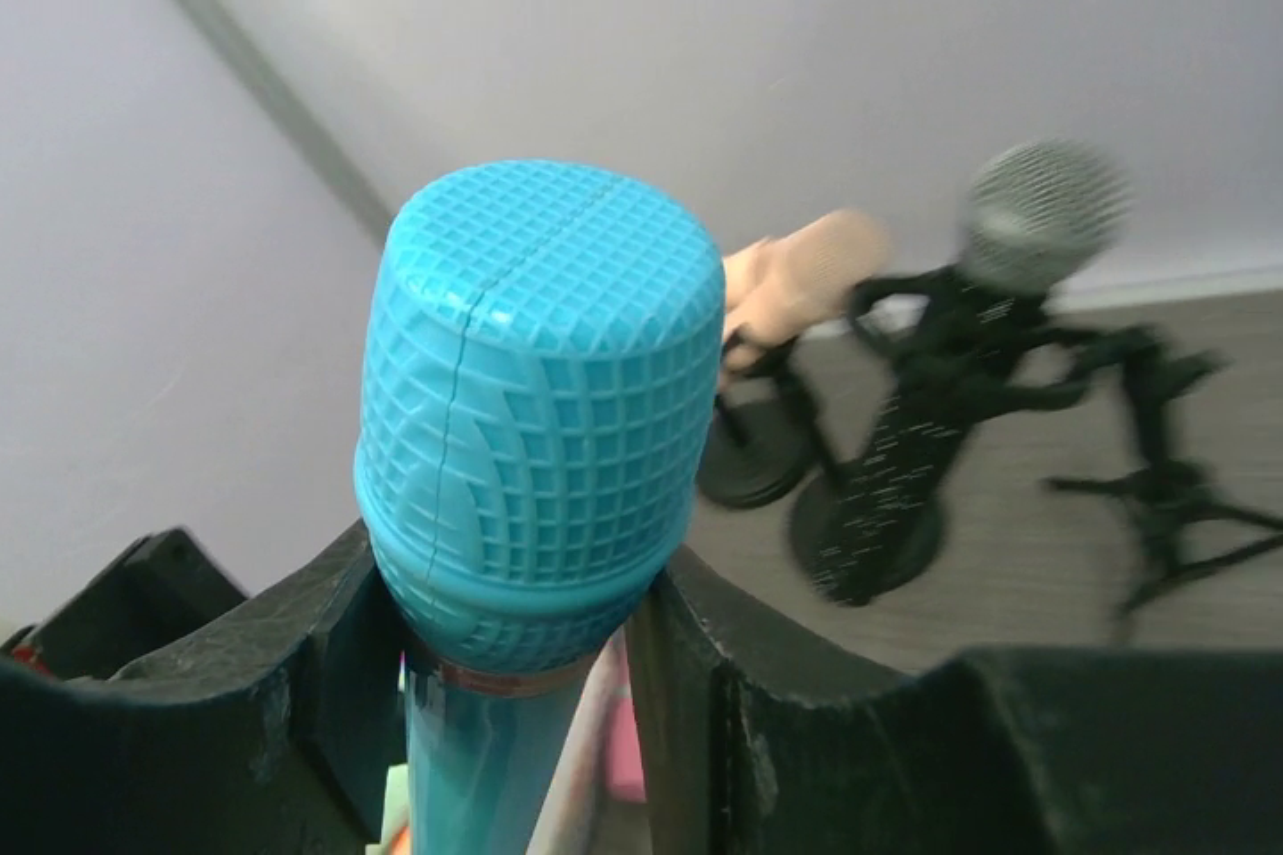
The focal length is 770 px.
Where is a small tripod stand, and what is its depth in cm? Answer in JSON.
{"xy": [1168, 497], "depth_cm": 37.4}
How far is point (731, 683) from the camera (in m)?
0.072
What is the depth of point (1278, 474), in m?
0.437
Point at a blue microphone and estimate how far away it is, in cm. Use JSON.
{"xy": [549, 294], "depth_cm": 8.0}
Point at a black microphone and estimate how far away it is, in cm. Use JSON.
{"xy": [1048, 200], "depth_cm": 26.6}
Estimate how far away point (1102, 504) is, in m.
0.479
